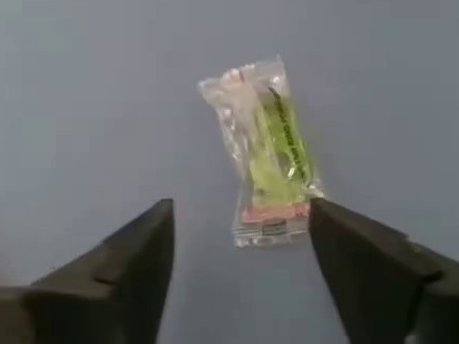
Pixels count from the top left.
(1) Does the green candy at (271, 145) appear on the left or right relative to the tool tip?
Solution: right
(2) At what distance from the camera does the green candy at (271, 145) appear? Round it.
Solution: 0.14 metres
